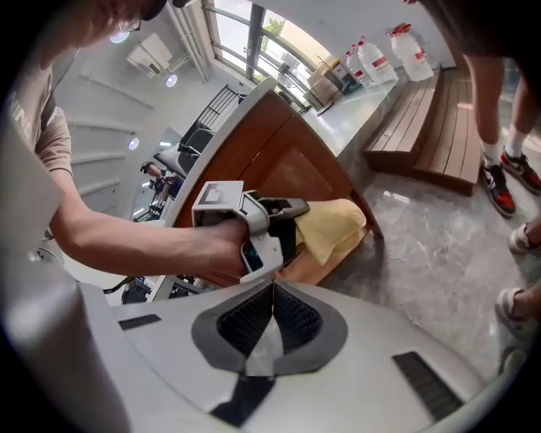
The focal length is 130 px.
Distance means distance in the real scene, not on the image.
measured distance the point at 249,198 to the point at 194,268:
11.5 centimeters
depth at the point at 205,279:
38.3 centimeters
the point at 194,268 camera range:
13.2 centimeters
depth difference (the point at 215,121 farther than the point at 221,145):
446.8 centimeters
the point at 319,226 depth:
22.0 centimeters
the point at 213,278 depth from viewpoint:
39.2 centimeters
line length the point at 215,121 to the point at 221,145:
662.9 centimeters
the point at 249,198 camera range:
17.5 centimeters
